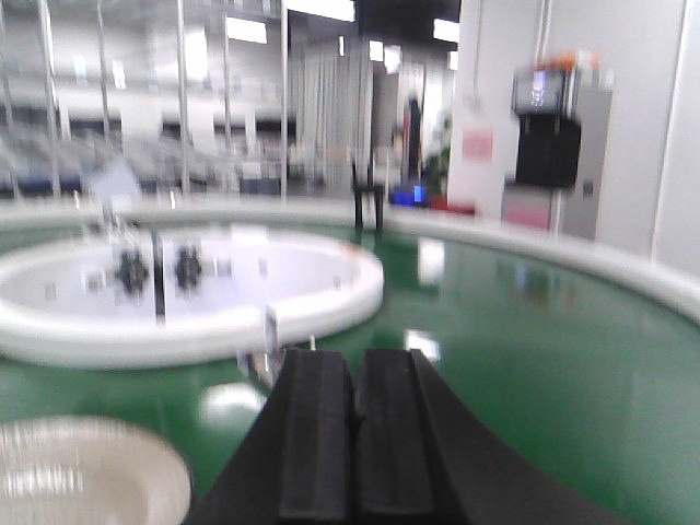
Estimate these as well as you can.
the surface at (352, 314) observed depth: 0.767 m
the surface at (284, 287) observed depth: 1.157 m
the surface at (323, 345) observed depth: 0.714 m
